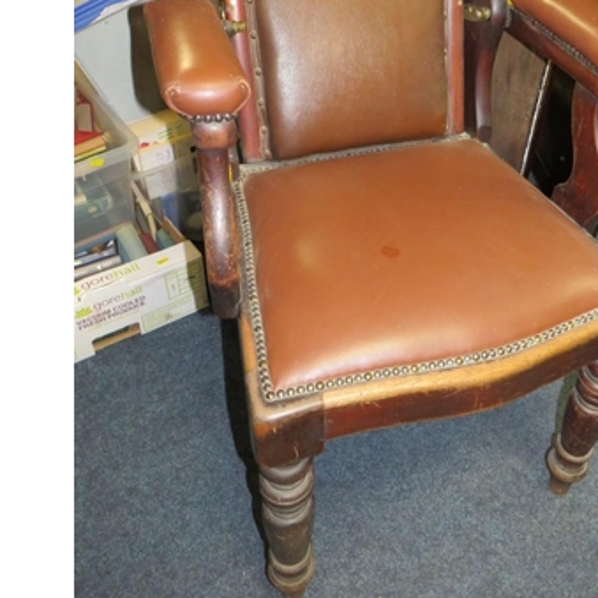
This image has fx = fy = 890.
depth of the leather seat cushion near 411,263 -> 114.8 cm.
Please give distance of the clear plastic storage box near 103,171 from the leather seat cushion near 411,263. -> 73.8 cm.
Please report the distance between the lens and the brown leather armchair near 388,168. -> 132.9 cm.
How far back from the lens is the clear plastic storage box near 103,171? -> 161.5 cm.
